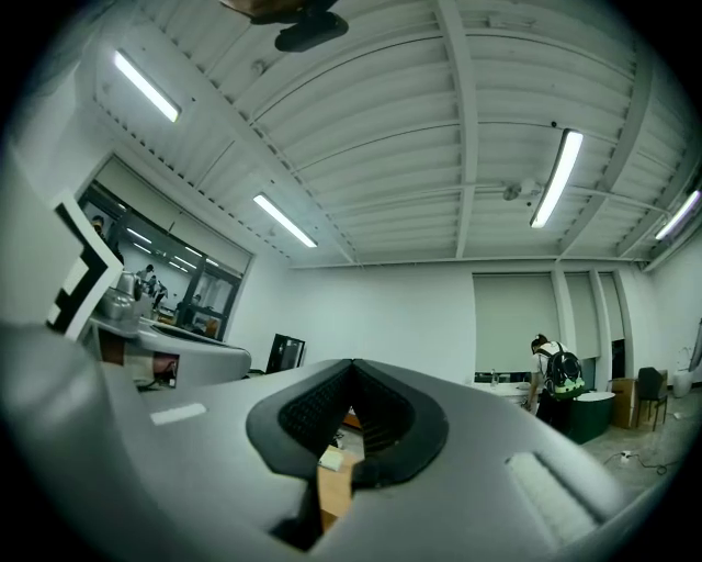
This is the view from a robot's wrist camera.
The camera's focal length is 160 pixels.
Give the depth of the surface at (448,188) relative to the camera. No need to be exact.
Depth: 143 cm.

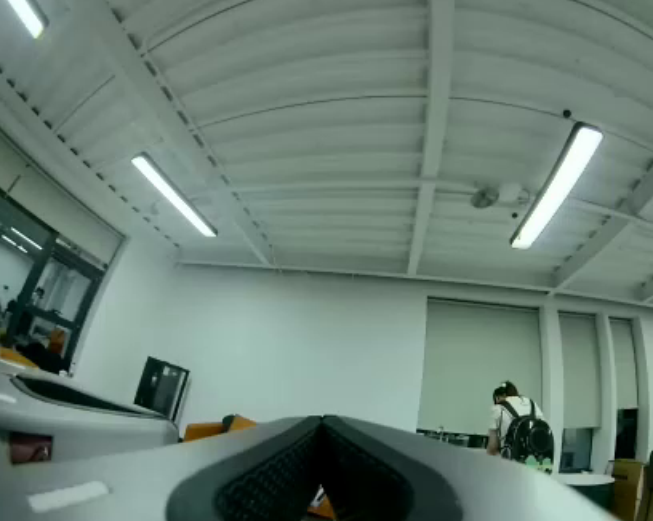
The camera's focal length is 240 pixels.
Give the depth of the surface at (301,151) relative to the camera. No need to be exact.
Depth: 188 cm.

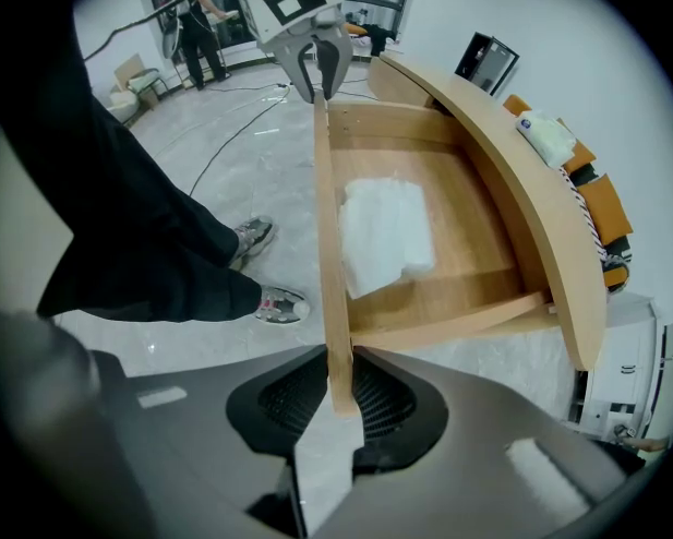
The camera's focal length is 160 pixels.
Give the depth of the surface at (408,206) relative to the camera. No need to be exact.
Depth: 15 cm.

